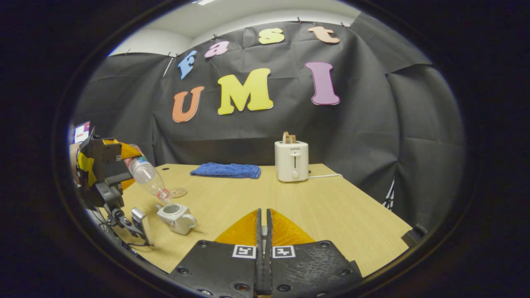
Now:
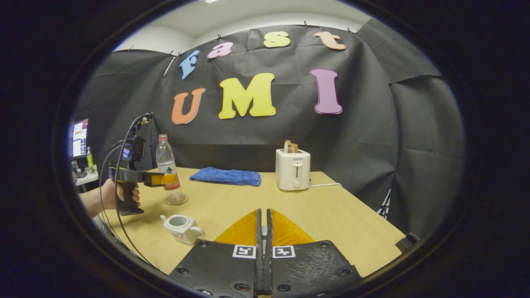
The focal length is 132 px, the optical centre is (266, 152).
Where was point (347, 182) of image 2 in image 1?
[348, 173]
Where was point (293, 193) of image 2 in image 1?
[292, 184]
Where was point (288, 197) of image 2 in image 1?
[287, 188]
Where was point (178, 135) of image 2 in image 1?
[179, 133]
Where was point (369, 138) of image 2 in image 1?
[368, 128]
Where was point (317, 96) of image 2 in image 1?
[313, 88]
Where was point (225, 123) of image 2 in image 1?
[224, 118]
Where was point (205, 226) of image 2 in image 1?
[201, 216]
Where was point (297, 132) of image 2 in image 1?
[295, 124]
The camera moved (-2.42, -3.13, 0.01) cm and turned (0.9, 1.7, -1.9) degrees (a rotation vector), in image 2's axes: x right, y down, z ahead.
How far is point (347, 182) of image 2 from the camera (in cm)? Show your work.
Match in image 1: (348, 173)
Lens distortion: too large to triangulate
Depth by eye ≈ 63.2 cm
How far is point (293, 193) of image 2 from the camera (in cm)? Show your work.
Match in image 1: (292, 184)
Lens distortion: too large to triangulate
Depth by eye ≈ 48.9 cm
